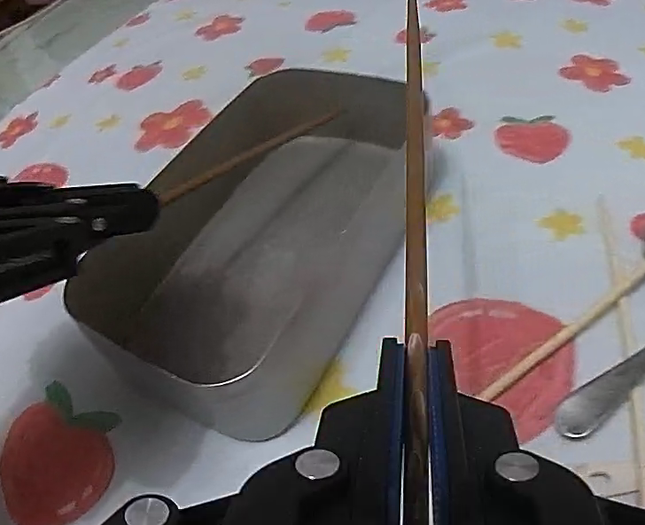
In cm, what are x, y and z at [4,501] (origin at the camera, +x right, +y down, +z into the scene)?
(-17.3, 12.7, 23.4)

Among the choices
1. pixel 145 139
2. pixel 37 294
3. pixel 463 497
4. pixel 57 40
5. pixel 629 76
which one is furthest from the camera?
pixel 57 40

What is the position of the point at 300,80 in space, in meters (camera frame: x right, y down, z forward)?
(-0.016, -0.117, 0.342)

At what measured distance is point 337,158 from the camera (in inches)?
13.77

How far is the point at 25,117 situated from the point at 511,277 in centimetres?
51.6

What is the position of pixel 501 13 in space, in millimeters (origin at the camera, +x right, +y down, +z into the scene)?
(164, -236, 460)

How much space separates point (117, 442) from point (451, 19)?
44.1cm

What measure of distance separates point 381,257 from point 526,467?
0.659 feet

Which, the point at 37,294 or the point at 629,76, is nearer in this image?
the point at 37,294

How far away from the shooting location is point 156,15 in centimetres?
62.5

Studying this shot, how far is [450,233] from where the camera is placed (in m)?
0.293

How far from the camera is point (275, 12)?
0.546 m

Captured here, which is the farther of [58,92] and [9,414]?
[58,92]

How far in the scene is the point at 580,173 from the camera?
0.303m

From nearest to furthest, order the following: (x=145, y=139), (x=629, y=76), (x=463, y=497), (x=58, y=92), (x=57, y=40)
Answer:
1. (x=463, y=497)
2. (x=629, y=76)
3. (x=145, y=139)
4. (x=58, y=92)
5. (x=57, y=40)

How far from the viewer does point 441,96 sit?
380 mm

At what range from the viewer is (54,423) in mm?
262

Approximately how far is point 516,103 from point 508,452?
330mm

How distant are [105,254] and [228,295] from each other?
70 millimetres

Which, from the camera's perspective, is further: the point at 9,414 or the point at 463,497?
the point at 9,414

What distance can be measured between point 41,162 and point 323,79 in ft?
0.907

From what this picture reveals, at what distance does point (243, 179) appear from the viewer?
1.163 feet

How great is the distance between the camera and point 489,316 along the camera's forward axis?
0.831 ft
